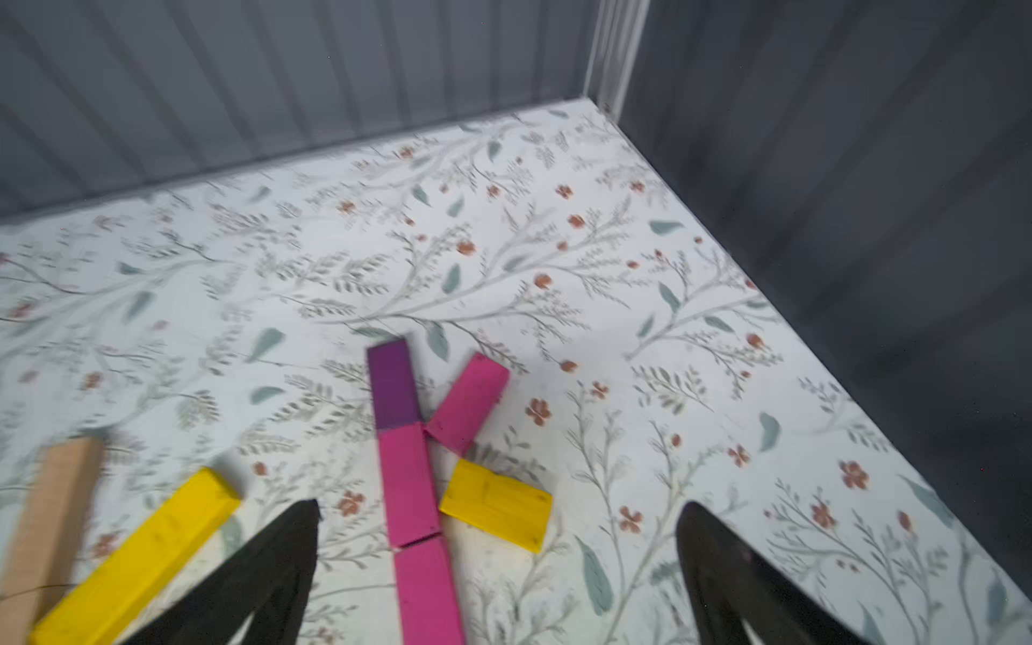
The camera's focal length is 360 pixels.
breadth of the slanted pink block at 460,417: 3 centimetres
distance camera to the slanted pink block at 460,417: 23 centimetres
